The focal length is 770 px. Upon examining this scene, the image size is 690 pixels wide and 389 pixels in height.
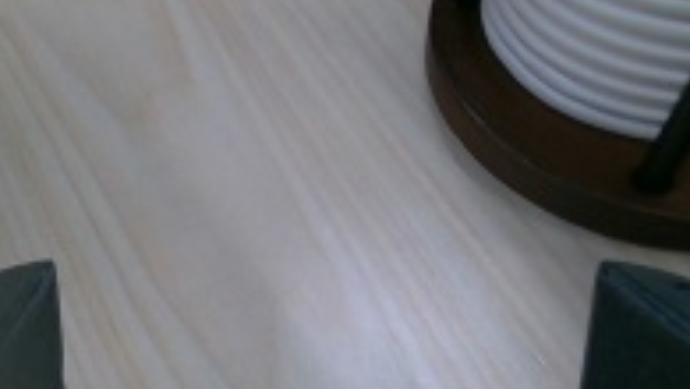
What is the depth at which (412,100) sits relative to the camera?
0.19 meters

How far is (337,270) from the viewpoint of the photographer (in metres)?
0.16

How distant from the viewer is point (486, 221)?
170 mm

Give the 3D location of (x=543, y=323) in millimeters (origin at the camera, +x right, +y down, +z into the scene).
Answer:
(38, 26, 155)

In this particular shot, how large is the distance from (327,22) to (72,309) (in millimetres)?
103

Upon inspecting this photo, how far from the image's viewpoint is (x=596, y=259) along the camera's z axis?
16.5 centimetres

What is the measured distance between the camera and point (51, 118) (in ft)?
0.61

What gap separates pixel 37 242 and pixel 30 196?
0.01 metres

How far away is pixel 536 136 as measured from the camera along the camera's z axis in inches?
6.74

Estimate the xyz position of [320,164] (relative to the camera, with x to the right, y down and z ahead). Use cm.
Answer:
(-0.6, -0.7, 18.0)

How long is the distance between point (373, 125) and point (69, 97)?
77 mm

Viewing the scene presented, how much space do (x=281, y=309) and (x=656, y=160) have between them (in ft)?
0.26

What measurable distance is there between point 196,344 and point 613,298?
0.277 feet

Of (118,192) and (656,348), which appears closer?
(656,348)

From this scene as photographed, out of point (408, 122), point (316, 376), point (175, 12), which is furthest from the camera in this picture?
point (175, 12)

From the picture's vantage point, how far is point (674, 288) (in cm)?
9.4

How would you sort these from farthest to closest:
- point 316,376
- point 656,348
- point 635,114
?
point 635,114
point 316,376
point 656,348

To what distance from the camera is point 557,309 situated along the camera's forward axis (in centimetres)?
15.7

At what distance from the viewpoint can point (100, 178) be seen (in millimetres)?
176

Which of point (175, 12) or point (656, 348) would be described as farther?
point (175, 12)

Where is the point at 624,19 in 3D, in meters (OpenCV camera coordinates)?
(0.051, -0.032, 0.154)

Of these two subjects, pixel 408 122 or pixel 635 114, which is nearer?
pixel 635 114
